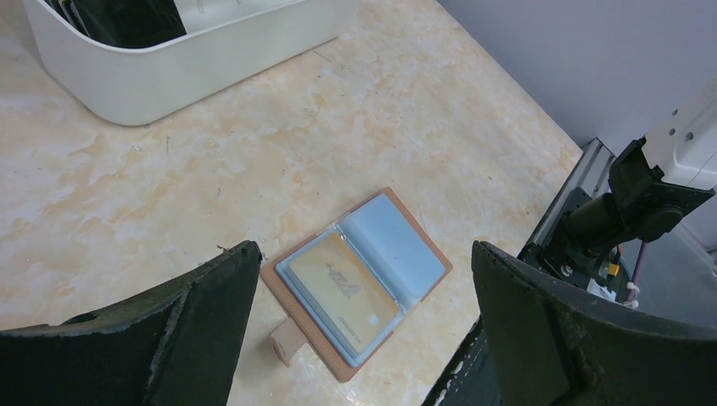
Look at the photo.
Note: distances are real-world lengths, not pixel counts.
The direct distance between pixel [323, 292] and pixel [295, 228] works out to 60 mm.
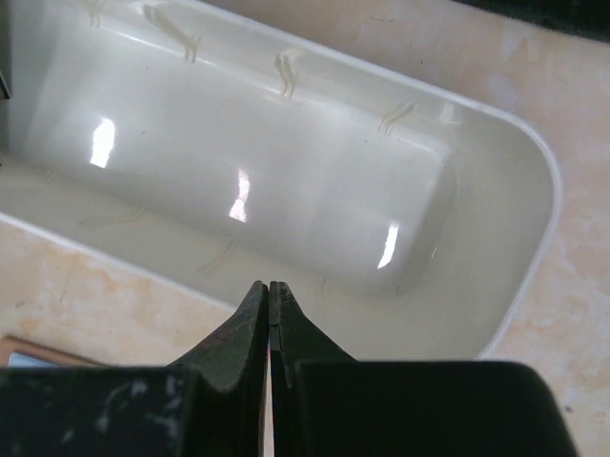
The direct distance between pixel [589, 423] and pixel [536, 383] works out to 268 mm.
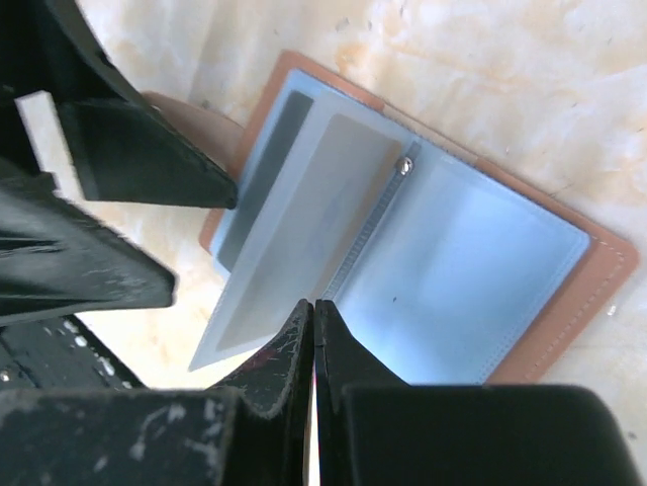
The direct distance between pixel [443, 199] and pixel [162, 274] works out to 101 mm.
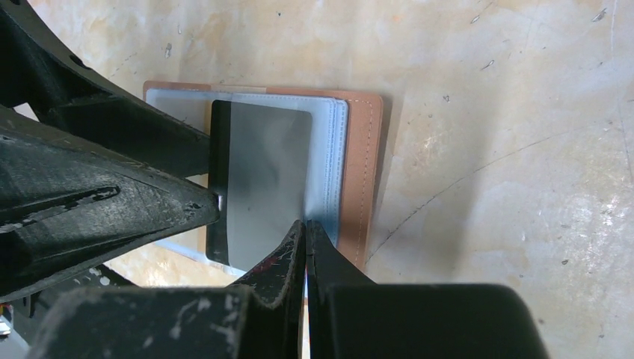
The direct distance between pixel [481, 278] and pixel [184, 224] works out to 118 mm.
